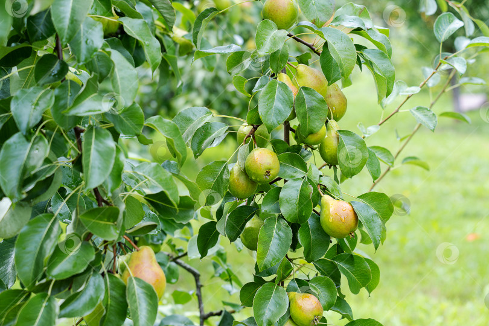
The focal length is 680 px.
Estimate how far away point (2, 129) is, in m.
0.858
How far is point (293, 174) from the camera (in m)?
0.972
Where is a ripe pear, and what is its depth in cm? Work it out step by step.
Position in the image: (146, 269)
Edge pixels: (131, 253), (164, 291)
Size in pixels = √((164 − 131)² + (291 − 253)²) = 50 px
True size ≈ 6.7 cm
Depth = focal length × true size / size in pixels = 680 × 6.7 / 50 = 91.1 cm
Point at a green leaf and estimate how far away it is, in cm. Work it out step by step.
Position in the image: (35, 247)
Edge pixels: (22, 282), (48, 214)
Size in pixels = √((48 − 22)² + (282 − 214)²) = 73 px
True size ≈ 8.8 cm
Depth = focal length × true size / size in pixels = 680 × 8.8 / 73 = 82.0 cm
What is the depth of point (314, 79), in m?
0.997
